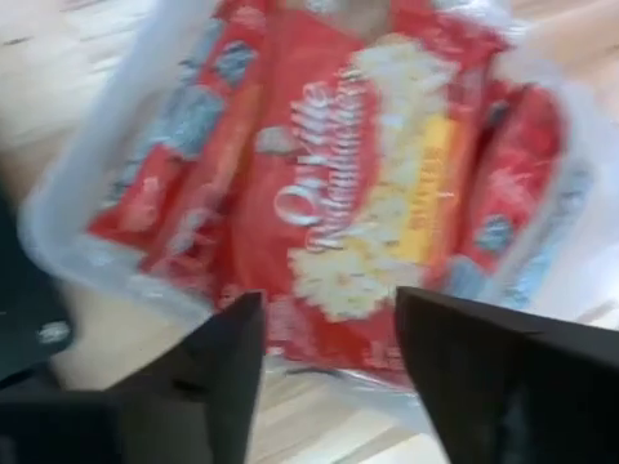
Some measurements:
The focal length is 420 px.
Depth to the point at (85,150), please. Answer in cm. Depth: 16.8 cm.
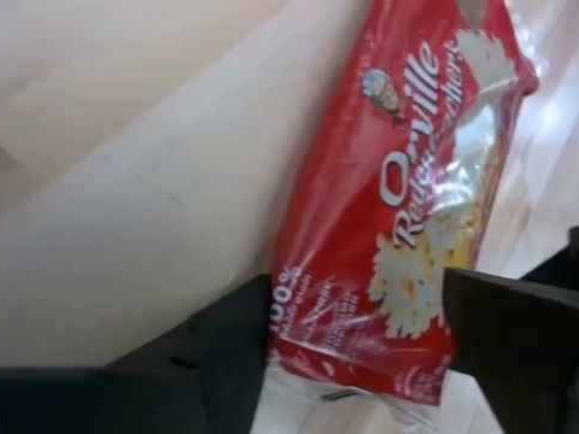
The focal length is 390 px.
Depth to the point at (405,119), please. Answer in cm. Depth: 10.5 cm.
